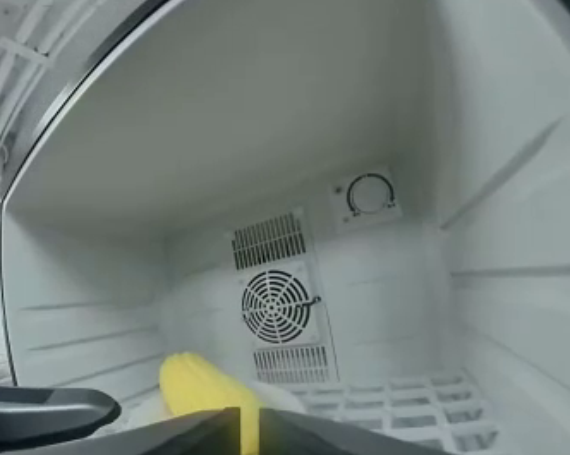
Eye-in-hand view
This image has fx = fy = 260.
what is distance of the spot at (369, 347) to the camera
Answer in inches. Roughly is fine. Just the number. 9
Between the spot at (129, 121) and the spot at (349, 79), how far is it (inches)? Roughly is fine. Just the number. 6
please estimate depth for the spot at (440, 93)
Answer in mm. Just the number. 136
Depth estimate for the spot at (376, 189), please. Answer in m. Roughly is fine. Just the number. 0.26
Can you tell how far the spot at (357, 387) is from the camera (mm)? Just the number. 209
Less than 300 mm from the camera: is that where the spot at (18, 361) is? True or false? True.
